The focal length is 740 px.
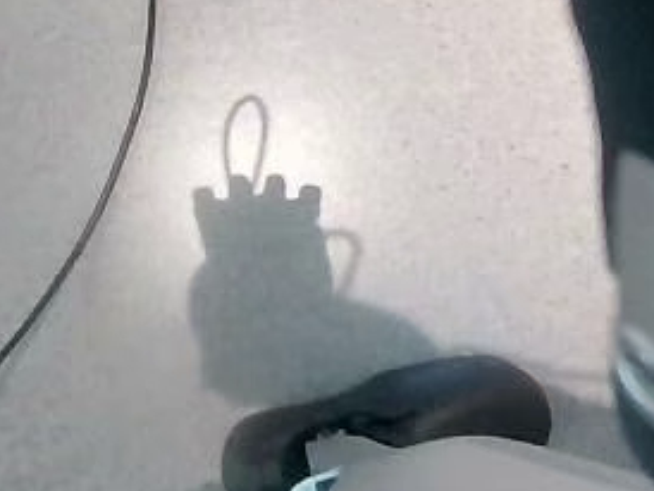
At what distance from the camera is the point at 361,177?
484mm

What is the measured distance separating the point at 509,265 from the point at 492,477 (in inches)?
8.34

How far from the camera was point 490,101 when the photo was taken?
1.623ft

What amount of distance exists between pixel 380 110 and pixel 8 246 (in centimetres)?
25.4

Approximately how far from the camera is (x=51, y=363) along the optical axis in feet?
1.498

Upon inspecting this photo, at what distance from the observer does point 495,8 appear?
50.2 cm

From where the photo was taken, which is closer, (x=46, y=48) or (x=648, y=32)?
(x=648, y=32)

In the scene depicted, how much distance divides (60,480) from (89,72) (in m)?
0.254

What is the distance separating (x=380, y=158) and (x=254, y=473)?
0.207m

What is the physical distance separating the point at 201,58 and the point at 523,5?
0.728 ft

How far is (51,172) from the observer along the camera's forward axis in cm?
46.7

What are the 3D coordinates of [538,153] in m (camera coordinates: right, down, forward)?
(0.137, -0.061, 0.493)

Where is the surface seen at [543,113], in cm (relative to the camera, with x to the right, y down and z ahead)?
(14.2, -8.8, 49.6)

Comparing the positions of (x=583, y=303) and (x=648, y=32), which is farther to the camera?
(x=583, y=303)

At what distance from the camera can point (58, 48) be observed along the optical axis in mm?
476

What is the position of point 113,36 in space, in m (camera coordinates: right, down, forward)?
(-0.144, -0.140, 0.481)

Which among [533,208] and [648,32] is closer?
[648,32]

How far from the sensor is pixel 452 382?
1.515ft

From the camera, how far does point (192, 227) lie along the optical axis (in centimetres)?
47.2

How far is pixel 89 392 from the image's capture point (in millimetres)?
457

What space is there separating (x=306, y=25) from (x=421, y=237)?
0.162 metres
